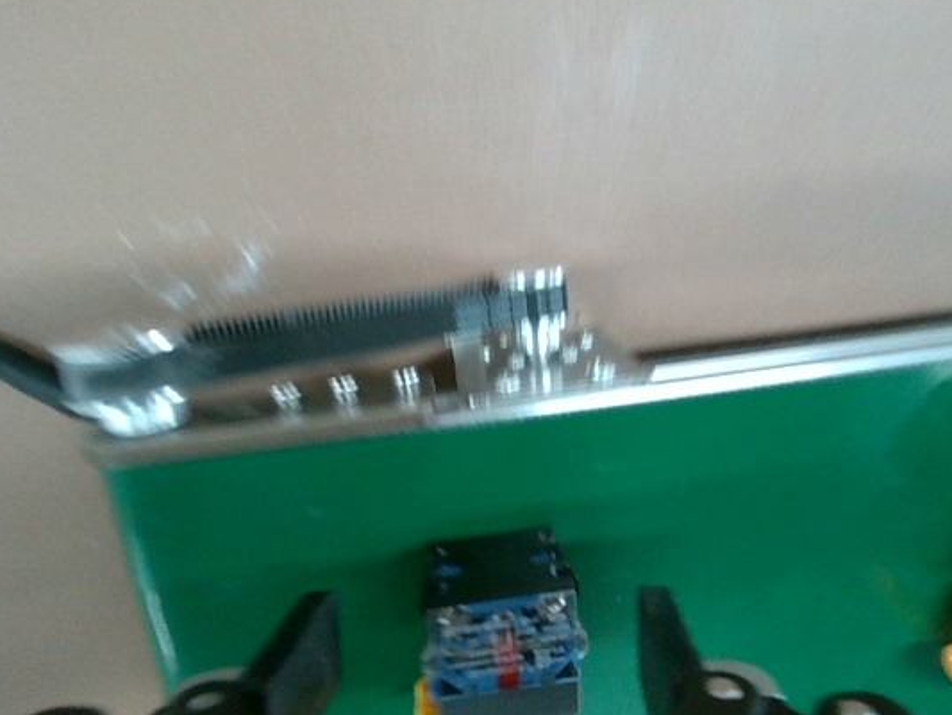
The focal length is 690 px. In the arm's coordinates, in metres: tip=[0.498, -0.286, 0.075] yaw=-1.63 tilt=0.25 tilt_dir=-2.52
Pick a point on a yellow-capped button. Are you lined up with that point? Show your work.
Yellow-capped button: at (501, 637)
Where the gripper would land: (489, 618)
Gap right in the image ~ 0.002 m
Gap up in the image ~ 0.000 m
Image right, in the arm's axes = (cos(yaw), sin(yaw)) = (cos(-1.63), sin(-1.63)) = (-0.059, -0.998)
Image up, in the arm's axes = (-sin(yaw), cos(yaw)) = (0.998, -0.059)
Move = gap right * image right + gap up * image up = 0.002 * (-0.059, -0.998) + 0.000 * (0.998, -0.059) = (0.000, -0.002) m
Goal = tip + move = (0.498, -0.286) + (0.000, -0.002) = (0.498, -0.288) m
Distance to move = sqrt(0.000**2 + (-0.002)**2) = 0.002 m
Lined up (within 0.02 m)? 0.002 < 0.02, so yes
